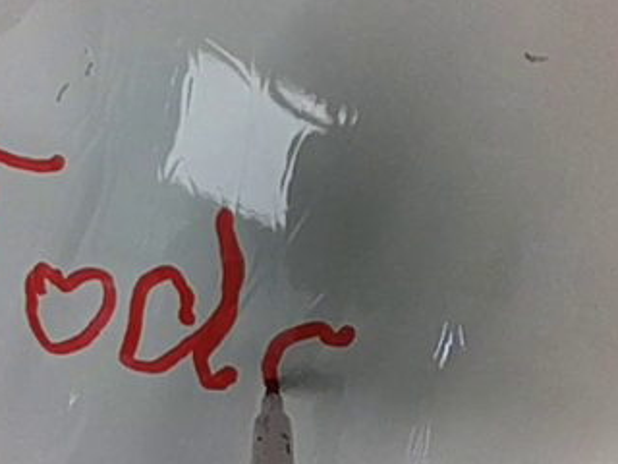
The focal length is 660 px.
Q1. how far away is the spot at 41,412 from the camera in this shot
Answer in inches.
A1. 6.6 in.

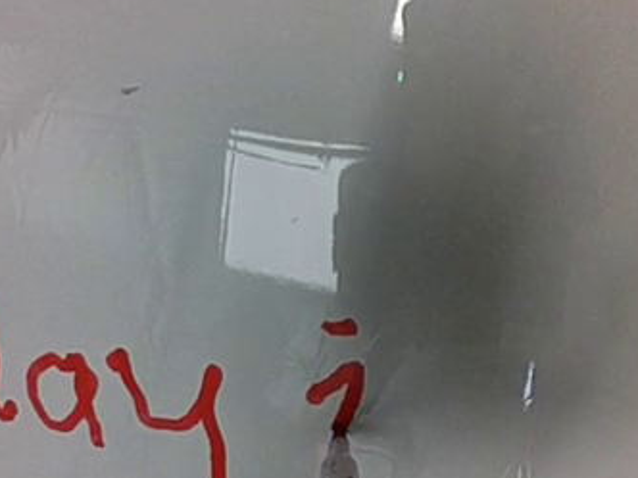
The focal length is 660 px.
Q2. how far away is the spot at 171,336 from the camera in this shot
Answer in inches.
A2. 6.0 in.

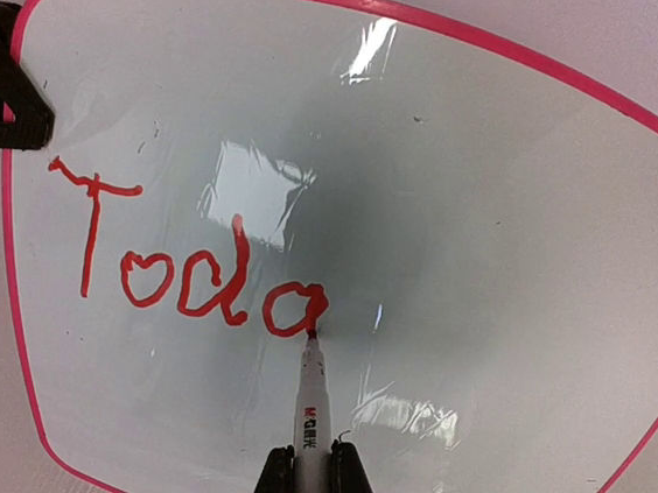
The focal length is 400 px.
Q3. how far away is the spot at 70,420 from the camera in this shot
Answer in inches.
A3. 7.3 in.

